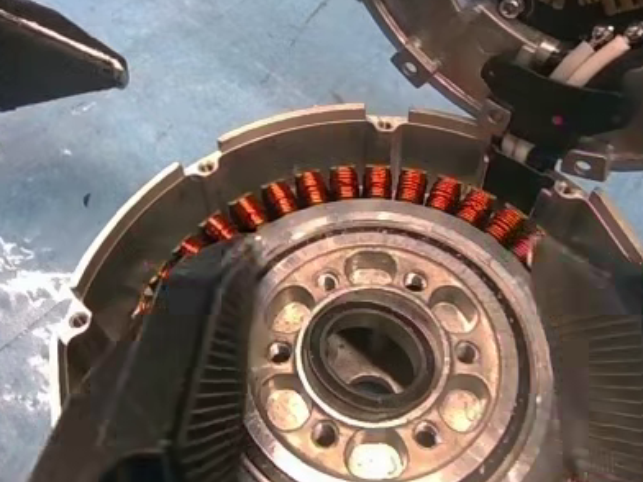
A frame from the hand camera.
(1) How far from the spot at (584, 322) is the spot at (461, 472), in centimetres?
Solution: It's about 2.6 cm.
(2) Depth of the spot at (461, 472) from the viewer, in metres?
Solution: Estimated at 0.089 m.
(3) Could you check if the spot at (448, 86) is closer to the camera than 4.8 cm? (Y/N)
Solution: N
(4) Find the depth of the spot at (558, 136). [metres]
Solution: Around 0.106 m.
